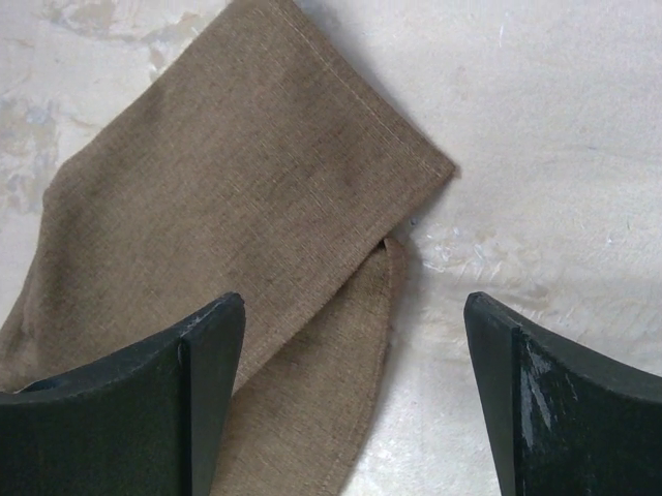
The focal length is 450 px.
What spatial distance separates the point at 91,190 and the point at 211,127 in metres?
0.08

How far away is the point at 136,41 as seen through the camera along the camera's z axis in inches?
11.26

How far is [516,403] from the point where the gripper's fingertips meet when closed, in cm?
6.3

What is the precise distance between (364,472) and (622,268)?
0.15 m

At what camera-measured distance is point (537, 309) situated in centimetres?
18.3

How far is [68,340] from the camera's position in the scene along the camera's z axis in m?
0.25

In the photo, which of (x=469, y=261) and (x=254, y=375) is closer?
(x=469, y=261)

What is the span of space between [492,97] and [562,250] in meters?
0.07

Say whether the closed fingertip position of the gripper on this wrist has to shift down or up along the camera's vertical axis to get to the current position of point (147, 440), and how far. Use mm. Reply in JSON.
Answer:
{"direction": "down", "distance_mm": 17}

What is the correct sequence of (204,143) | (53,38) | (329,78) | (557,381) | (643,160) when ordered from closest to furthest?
(557,381), (643,160), (329,78), (204,143), (53,38)

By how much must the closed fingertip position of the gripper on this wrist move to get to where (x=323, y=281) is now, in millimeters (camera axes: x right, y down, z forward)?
(-11, -2, 61)

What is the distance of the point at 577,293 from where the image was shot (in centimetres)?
17.6

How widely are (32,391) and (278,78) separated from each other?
0.18 meters

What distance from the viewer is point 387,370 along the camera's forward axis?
0.21 metres

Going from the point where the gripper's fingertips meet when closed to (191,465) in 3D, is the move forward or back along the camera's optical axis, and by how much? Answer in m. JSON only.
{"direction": "back", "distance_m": 0.046}

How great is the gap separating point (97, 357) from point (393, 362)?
0.534 ft

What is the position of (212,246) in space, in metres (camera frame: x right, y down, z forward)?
(-0.059, -0.001, 0.229)

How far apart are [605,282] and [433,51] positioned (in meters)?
0.13

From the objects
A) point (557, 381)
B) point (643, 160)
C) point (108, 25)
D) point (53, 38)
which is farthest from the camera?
point (53, 38)

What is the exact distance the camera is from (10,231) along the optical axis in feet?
1.11

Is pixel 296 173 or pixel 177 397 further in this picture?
pixel 296 173

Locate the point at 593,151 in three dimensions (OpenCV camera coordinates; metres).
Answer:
(0.106, -0.039, 0.175)

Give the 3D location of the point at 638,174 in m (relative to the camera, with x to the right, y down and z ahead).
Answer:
(0.121, -0.029, 0.168)

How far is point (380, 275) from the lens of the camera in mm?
206

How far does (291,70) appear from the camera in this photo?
21.3cm

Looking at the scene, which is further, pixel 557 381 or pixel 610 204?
pixel 610 204

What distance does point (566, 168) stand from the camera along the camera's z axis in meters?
0.18
